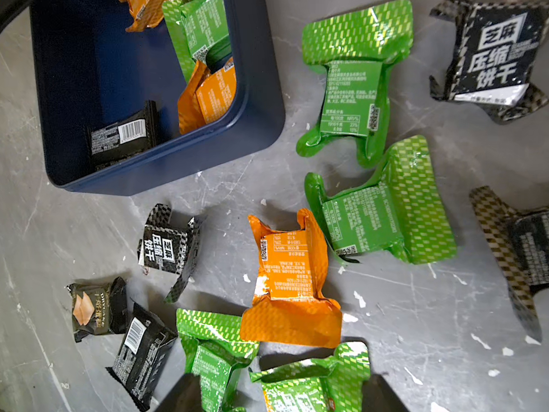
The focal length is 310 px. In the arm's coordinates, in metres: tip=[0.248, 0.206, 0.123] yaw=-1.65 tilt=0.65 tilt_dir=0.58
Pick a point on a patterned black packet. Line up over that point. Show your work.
Patterned black packet: pixel (501, 33)
Where the gripper would land: (351, 305)
Error right in the picture ≈ 0.078 m
Error up in the picture ≈ 0.135 m
Picture right, in the arm's axes = (cos(yaw), sin(yaw)) = (cos(-1.65), sin(-1.65)) = (-0.079, -0.997)
Picture up, in the arm's axes = (-sin(yaw), cos(yaw)) = (0.997, -0.079)
Move = error right * picture right + error up * picture up = 0.078 * (-0.079, -0.997) + 0.135 * (0.997, -0.079) = (0.128, -0.088) m
Target = tip + move = (0.248, 0.206) + (0.128, -0.088) = (0.376, 0.118) m
Length of the move = sqrt(0.128^2 + (-0.088)^2) = 0.155 m
Lined up before moving (within 0.02 m)? 0.155 >= 0.02, so no
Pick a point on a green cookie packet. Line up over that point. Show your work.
Green cookie packet: pixel (386, 215)
Where the gripper would land: (351, 305)
Error right in the picture ≈ 0.024 m
Error up in the picture ≈ 0.054 m
Picture right, in the arm's axes = (cos(yaw), sin(yaw)) = (cos(-1.65), sin(-1.65)) = (-0.079, -0.997)
Picture up, in the arm's axes = (-sin(yaw), cos(yaw)) = (0.997, -0.079)
Move = error right * picture right + error up * picture up = 0.024 * (-0.079, -0.997) + 0.054 * (0.997, -0.079) = (0.052, -0.028) m
Target = tip + move = (0.248, 0.206) + (0.052, -0.028) = (0.300, 0.178) m
Length of the move = sqrt(0.052^2 + (-0.028)^2) = 0.059 m
Lined up before moving (within 0.02 m)? 0.059 >= 0.02, so no
